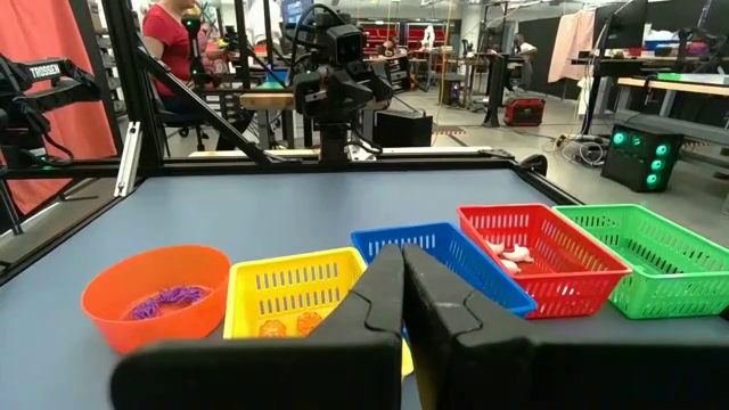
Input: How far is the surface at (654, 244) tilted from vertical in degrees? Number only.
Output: 9
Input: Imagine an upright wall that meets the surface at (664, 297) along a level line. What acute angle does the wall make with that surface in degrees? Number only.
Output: 10
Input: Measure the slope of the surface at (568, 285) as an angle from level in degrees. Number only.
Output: 78
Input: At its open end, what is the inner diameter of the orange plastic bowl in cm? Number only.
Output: 11
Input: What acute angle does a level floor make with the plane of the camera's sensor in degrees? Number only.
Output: 67
